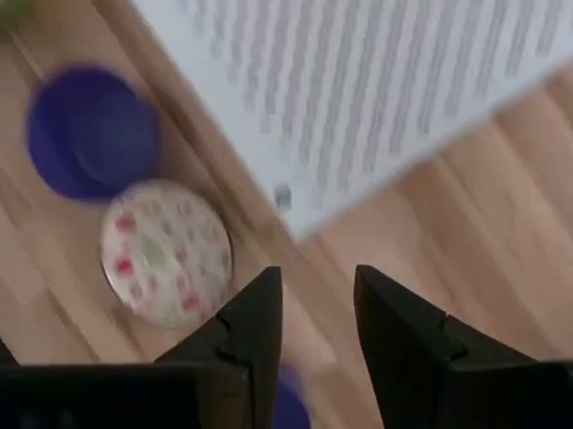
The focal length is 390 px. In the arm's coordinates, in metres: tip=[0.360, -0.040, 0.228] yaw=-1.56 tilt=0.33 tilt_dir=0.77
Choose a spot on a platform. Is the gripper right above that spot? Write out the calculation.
Platform: pixel (410, 82)
Where the gripper would land: (358, 205)
Gap right in the image: about 0.030 m
Gap up in the image: about 0.075 m
Image right, in the arm's axes = (cos(yaw), sin(yaw)) = (cos(-1.56), sin(-1.56)) = (0.011, -1.000)
Image up, in the arm's axes = (-sin(yaw), cos(yaw)) = (1.000, 0.011)
Move = gap right * image right + gap up * image up = 0.030 * (0.011, -1.000) + 0.075 * (1.000, 0.011) = (0.075, -0.029) m
New position = tip + move = (0.360, -0.040) + (0.075, -0.029) = (0.435, -0.069) m
Length of the move = sqrt(0.075^2 + (-0.029)^2) = 0.080 m
Lined up (within 0.02 m)? 0.080 >= 0.02, so no
